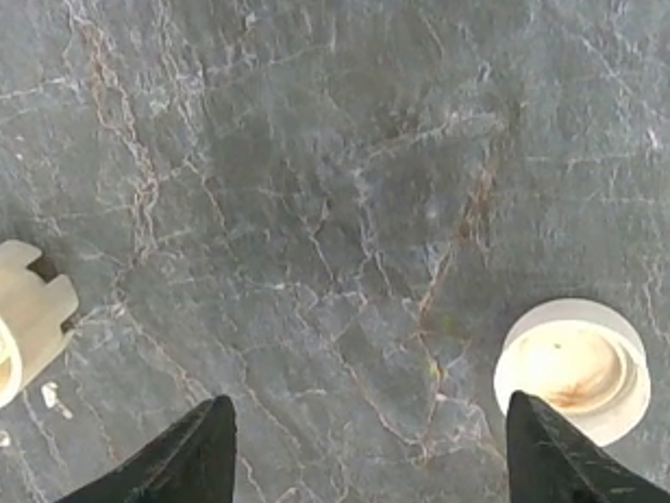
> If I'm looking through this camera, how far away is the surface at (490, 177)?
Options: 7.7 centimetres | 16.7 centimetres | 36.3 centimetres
16.7 centimetres
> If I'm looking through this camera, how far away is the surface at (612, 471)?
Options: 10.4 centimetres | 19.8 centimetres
10.4 centimetres
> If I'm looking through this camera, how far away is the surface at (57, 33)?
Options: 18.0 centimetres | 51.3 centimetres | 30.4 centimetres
18.0 centimetres
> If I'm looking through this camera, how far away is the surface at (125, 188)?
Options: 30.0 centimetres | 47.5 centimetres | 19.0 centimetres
19.0 centimetres
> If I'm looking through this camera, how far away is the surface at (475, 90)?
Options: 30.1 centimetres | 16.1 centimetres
16.1 centimetres
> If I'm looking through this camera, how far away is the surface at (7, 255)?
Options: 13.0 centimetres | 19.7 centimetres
19.7 centimetres
